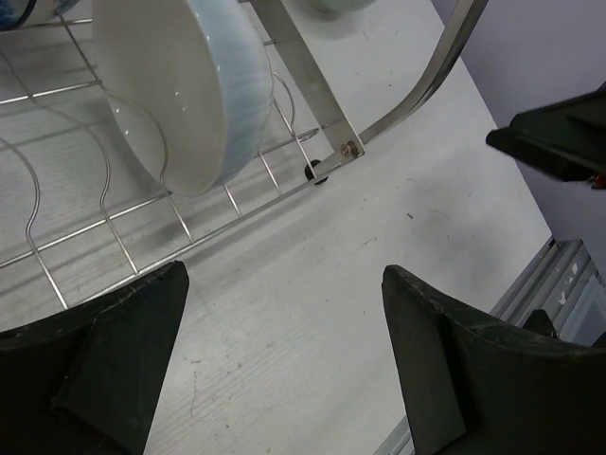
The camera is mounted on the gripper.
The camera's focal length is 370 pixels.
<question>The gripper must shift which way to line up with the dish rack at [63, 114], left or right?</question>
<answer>left</answer>
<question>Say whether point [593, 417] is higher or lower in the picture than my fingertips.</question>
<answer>lower</answer>
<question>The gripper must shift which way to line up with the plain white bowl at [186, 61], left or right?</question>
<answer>left</answer>
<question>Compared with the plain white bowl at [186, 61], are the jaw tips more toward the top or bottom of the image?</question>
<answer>bottom</answer>
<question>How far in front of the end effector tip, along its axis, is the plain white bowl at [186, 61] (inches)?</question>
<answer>4.7</answer>
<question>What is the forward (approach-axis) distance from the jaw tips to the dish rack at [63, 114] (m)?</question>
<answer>0.141</answer>
